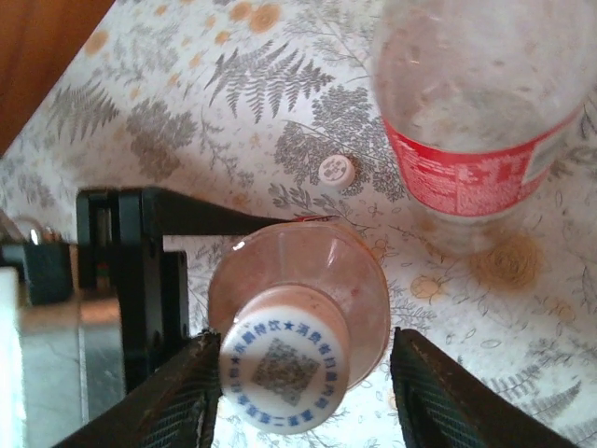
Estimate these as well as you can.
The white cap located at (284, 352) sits 1.5cm from the gripper's fingertips.
